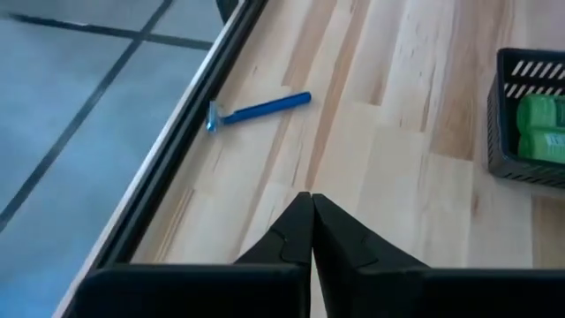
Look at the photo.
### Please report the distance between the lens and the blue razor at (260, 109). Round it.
about 31 cm

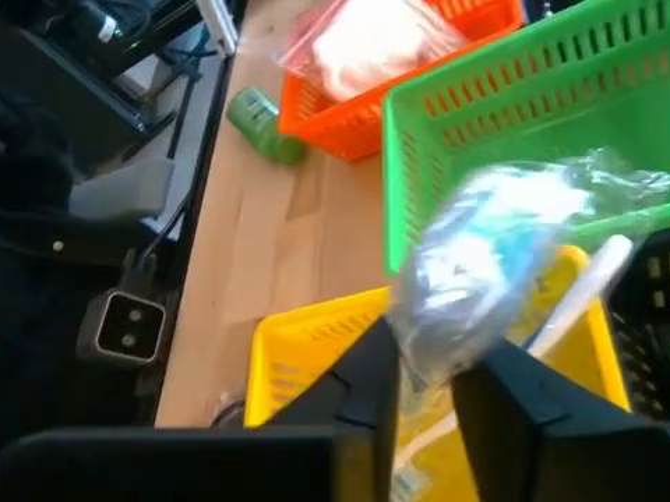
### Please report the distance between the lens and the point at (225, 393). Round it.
about 30 cm

